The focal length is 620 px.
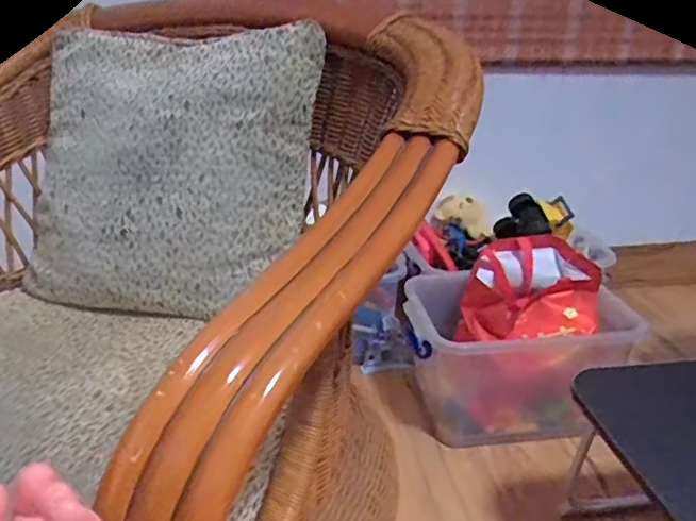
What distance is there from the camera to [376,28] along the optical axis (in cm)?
77.7

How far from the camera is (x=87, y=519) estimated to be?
0.272m

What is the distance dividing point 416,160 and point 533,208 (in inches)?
41.13

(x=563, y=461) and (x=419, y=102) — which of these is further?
(x=563, y=461)

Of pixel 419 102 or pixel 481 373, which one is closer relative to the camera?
pixel 419 102

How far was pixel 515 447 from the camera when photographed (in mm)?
1234

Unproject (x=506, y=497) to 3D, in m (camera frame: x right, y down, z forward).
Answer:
(0.290, 0.435, 1.134)

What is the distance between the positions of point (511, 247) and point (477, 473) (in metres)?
0.506

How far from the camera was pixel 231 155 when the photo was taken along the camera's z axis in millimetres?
792

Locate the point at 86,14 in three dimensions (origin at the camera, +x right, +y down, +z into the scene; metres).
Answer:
(-0.417, -0.393, 0.986)

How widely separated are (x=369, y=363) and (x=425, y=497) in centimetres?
47.8

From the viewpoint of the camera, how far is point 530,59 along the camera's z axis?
163.9 cm

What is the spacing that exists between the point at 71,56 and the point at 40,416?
56.8cm

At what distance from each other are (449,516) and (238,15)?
0.894 meters

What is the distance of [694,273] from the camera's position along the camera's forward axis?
2.217 metres

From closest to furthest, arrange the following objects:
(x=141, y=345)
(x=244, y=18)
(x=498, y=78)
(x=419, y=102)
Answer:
(x=419, y=102)
(x=141, y=345)
(x=244, y=18)
(x=498, y=78)

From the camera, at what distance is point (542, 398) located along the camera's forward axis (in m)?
1.267

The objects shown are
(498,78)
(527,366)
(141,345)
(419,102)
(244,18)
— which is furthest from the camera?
(498,78)

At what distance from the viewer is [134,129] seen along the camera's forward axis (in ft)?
2.703

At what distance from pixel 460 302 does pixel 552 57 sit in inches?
27.50

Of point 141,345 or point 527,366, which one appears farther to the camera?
point 527,366

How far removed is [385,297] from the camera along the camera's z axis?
4.887 ft

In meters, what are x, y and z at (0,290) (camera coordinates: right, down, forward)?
(-0.540, 0.047, 0.959)
